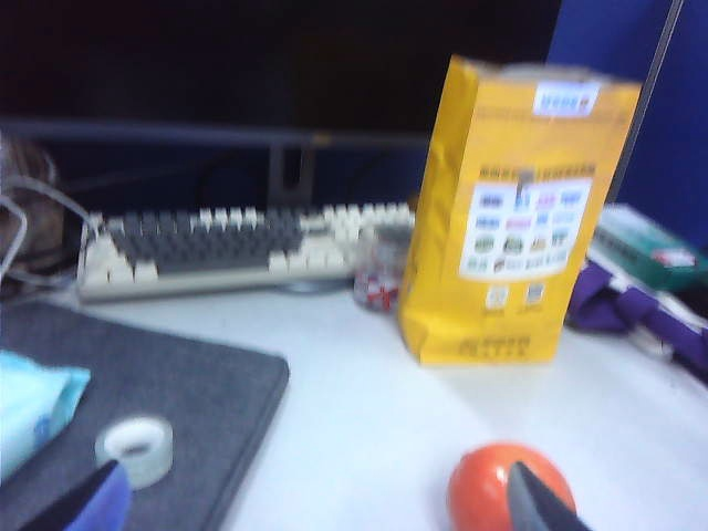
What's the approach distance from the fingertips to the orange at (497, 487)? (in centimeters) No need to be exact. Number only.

13

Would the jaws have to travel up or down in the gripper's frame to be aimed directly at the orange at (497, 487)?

down

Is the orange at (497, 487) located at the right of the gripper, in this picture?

Yep

